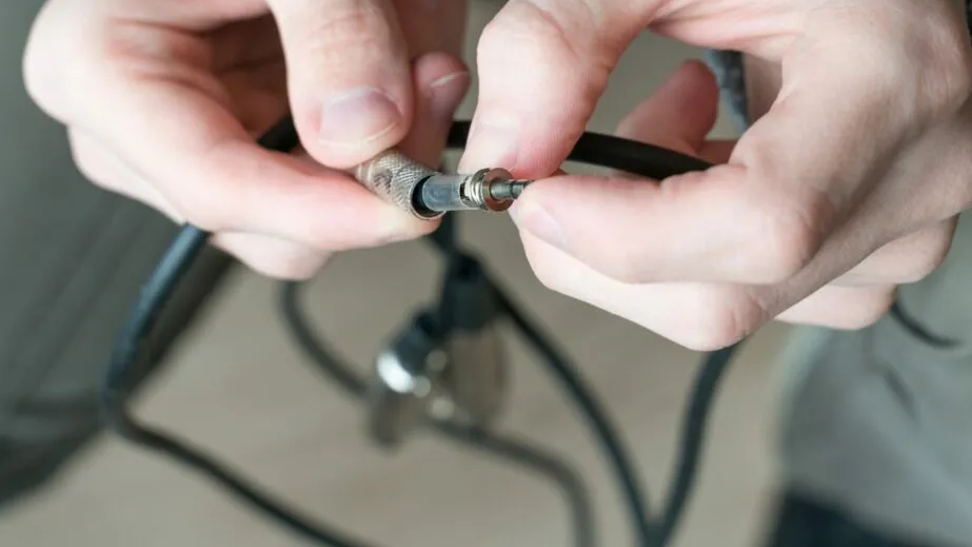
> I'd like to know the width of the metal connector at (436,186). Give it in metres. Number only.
0.008
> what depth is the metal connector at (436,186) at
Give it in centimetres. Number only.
25.9
